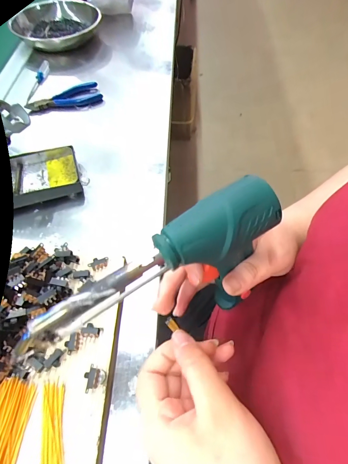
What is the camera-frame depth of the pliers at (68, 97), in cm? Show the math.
Opposite edges: (28, 109), (98, 90)
Physical span across the line of sight ≈ 12.7 cm
Span in the image = √((98 - 28)² + (109 - 90)²) = 73 px
Focal length ≈ 270 px
Depth = focal length · physical span / span in the image = 270 · 12.7 / 73 = 47.0 cm
